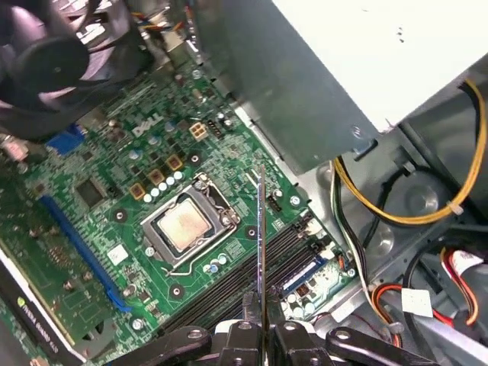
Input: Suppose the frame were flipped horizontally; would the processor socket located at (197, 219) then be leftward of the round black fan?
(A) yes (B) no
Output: A
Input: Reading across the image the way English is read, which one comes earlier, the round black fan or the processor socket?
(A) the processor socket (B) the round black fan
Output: B
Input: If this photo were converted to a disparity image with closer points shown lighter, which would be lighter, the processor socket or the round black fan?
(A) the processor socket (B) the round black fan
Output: B
